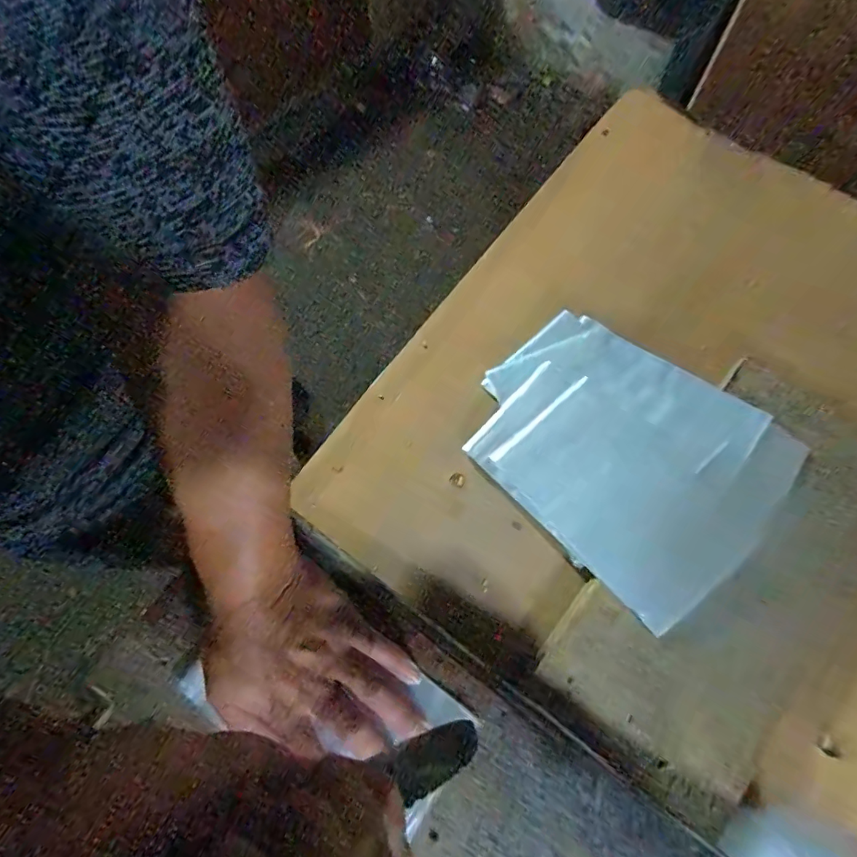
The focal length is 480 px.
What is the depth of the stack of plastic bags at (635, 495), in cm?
41.5
